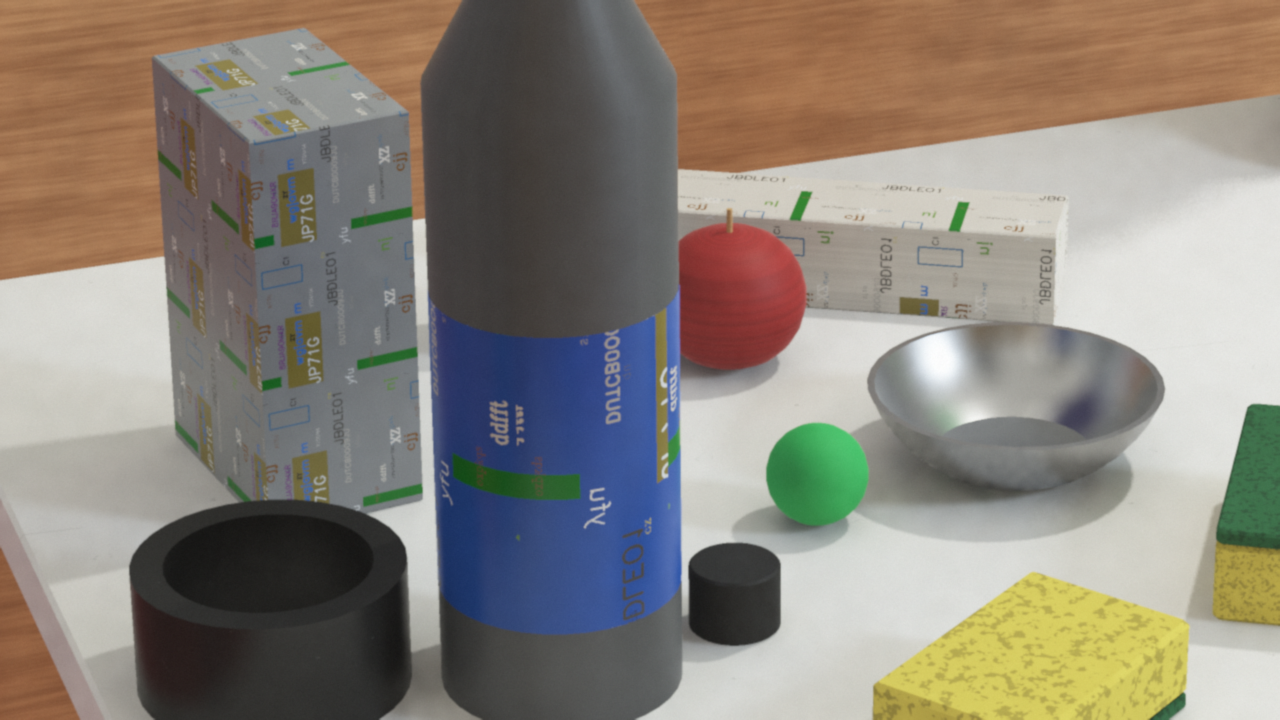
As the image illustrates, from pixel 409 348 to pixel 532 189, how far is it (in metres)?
0.237

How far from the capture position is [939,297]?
6.203 feet

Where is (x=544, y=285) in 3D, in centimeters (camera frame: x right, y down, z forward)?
(-3.2, -2.5, 150.6)

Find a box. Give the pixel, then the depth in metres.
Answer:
(290, 272), 1.678 metres

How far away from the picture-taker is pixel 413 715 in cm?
159.3

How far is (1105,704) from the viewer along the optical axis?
5.044 feet

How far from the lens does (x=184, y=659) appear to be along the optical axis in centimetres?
156.7

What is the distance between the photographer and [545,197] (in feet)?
4.894

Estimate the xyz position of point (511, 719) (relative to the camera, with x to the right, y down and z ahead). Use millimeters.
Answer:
(-46, 128, 1582)

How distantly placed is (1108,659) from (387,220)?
334mm

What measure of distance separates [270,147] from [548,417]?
0.633 feet

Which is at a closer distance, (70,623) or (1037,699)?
(1037,699)

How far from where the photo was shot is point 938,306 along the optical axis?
1893mm

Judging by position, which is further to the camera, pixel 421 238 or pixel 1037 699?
pixel 421 238

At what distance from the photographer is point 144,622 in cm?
157.8

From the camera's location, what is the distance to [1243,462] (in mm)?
1682

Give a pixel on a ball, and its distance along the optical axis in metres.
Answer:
(817, 474), 1.698 metres

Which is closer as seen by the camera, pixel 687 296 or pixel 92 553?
pixel 92 553

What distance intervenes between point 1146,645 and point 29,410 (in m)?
0.510
